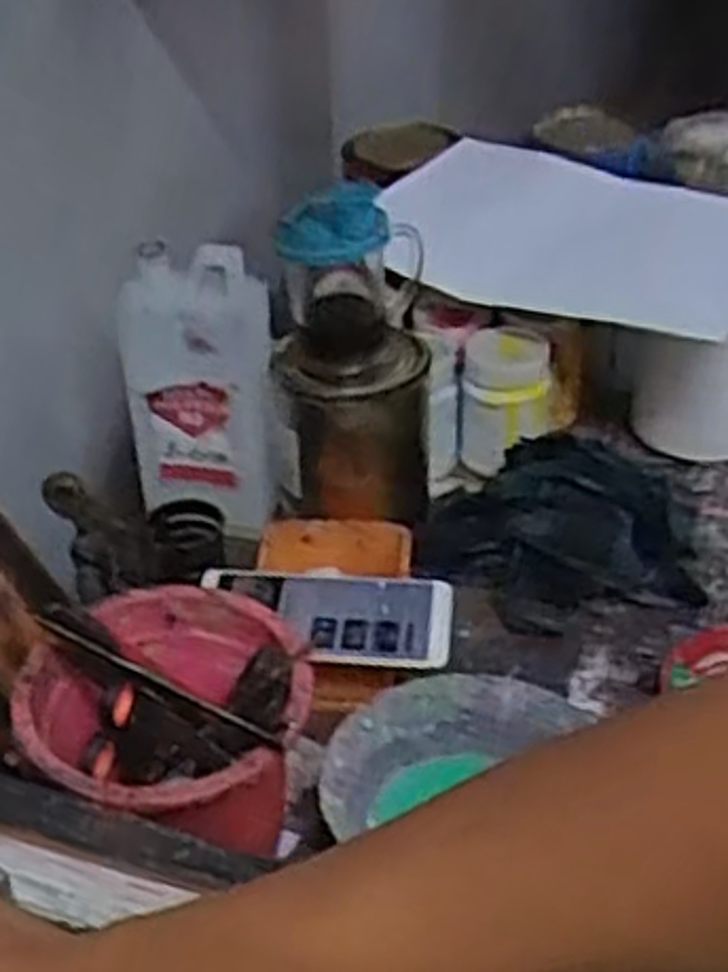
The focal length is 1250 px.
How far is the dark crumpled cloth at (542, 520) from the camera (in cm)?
86.3
